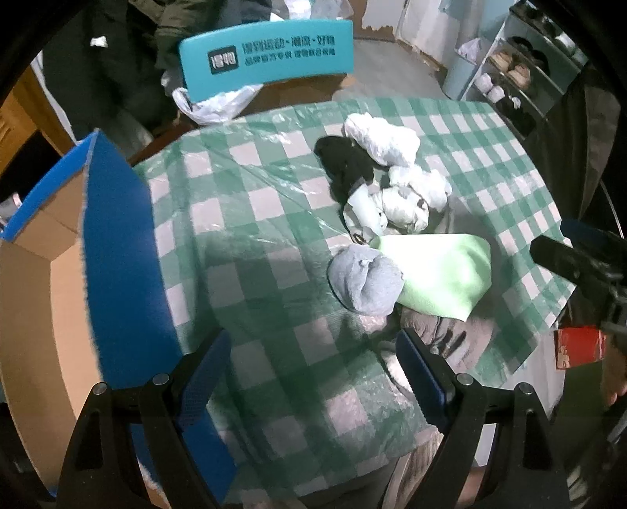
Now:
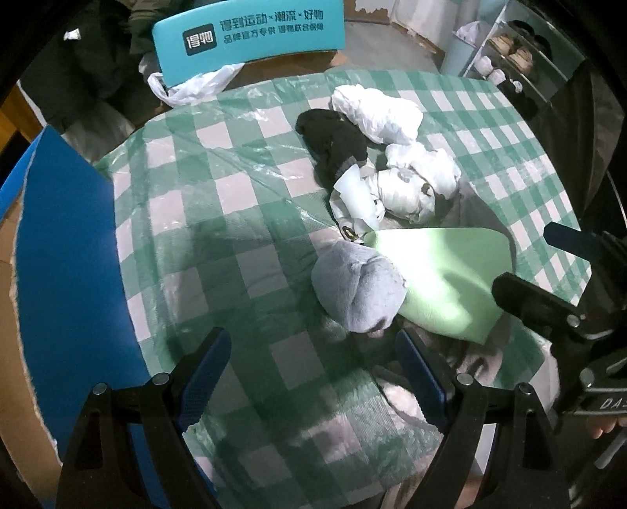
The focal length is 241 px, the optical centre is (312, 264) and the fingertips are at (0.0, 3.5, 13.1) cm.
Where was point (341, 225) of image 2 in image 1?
[352, 233]
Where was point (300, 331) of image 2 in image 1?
[319, 317]
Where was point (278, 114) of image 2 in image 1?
[299, 137]
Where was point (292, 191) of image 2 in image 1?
[312, 204]
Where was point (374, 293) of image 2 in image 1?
[379, 282]
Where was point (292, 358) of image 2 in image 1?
[312, 338]
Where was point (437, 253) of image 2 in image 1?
[429, 254]
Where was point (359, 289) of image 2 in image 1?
[367, 279]
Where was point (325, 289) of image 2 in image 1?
[339, 281]
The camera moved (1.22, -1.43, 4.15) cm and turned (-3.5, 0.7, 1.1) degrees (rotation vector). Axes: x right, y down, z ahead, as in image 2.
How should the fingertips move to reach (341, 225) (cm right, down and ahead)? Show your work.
In image 1: (352, 233)
Lens distortion: small
Without the rotation = (352, 233) rotated by (3.5, -0.7, -1.1) degrees = (349, 217)
Parallax in x = 349 - 341 = 8 px, too small to triangulate
Estimated depth ≈ 18.6 cm
Right of the camera = (x - centre x) × depth / focal length = (341 - 312) × 18.6 / 241 = 2.2 cm
Down from the camera = (y - centre y) × depth / focal length = (225 - 264) × 18.6 / 241 = -3.0 cm
From the fingertips = (right, down, depth) - fingertips = (2.2, -3.0, 18.6) - (0.0, 3.5, 13.1) = (2.2, -6.5, 5.5) cm
Between the fingers? no
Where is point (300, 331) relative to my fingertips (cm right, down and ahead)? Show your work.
In image 1: (319, 317)
Lens distortion: small
Without the rotation = (319, 317) rotated by (3.5, -0.7, -1.1) degrees = (317, 302)
Parallax in y = 302 - 331 = -29 px
Pixels from centre = 302 - 264 = 38 px
Depth = (focal length × move down - pixels from centre × move ahead) / parallax = (241 × (-1.43) - 38 × 4.15) / (-29) = (-344.63 - 157.7) / (-29) = -502.33 / (-29) = 17.3 cm
Right of the camera ≈ -0.8 cm
Down from the camera ≈ 5.0 cm
From the fingertips = (right, down, depth) - fingertips = (-0.8, 5.0, 17.3) - (0.0, 3.5, 13.1) = (-0.8, 1.5, 4.2) cm
Between the fingers? no
